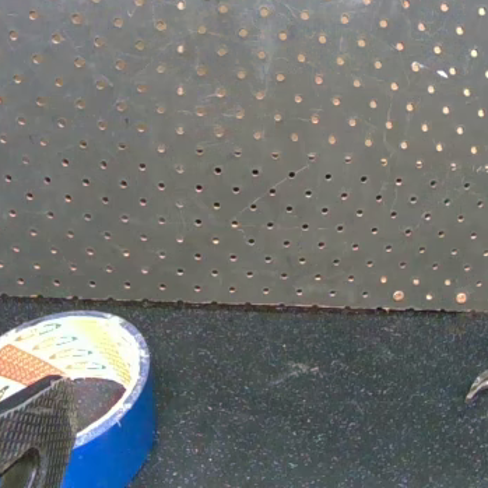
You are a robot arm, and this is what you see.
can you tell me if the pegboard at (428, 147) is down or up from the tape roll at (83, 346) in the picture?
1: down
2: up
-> 2
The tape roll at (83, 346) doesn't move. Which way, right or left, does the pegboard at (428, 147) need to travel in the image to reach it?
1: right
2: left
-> 2
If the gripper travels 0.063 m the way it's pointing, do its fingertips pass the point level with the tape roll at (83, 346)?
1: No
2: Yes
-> 1
